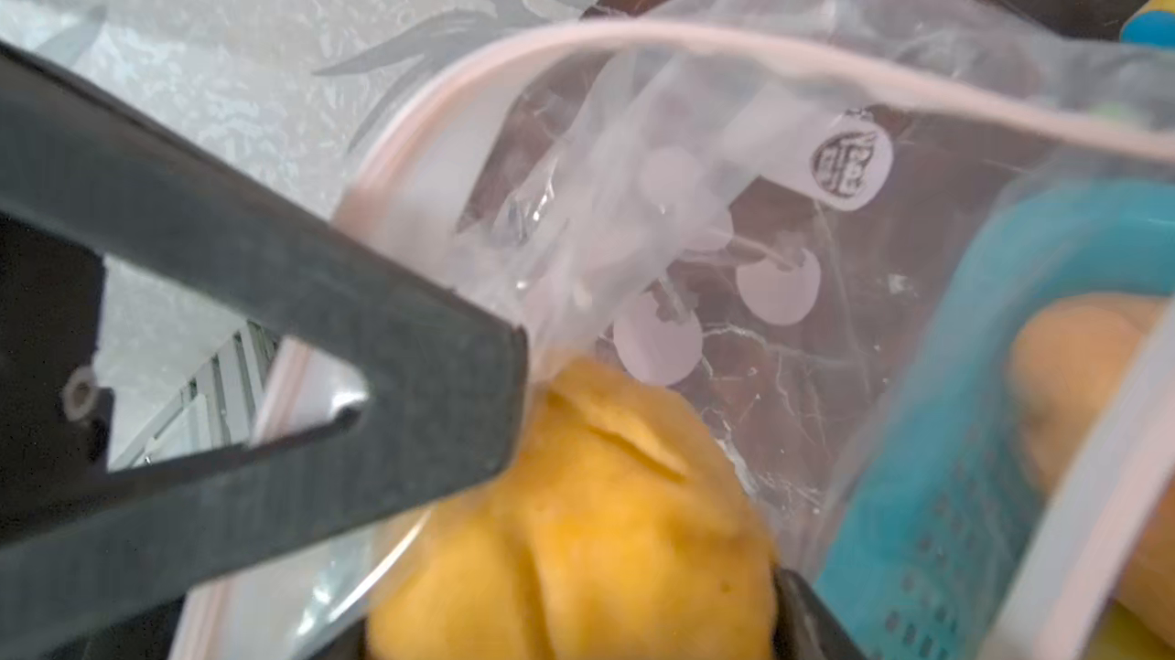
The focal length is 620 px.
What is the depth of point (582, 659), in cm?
7.2
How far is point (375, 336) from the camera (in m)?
0.061
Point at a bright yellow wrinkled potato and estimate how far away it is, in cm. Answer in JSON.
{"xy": [570, 656], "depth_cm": 7.2}
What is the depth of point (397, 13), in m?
0.553
